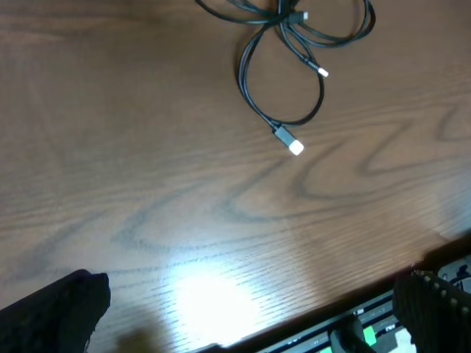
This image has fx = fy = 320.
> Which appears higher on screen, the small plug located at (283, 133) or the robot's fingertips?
The small plug located at (283, 133) is higher in the image.
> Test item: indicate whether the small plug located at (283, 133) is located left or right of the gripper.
It's right for the small plug located at (283, 133).
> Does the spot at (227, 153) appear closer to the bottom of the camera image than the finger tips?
No.
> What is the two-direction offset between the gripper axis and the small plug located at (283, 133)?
You'd move 3.6 cm right and 5.2 cm down.
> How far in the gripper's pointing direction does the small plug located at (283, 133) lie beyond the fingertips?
Looks like 30.1 cm.
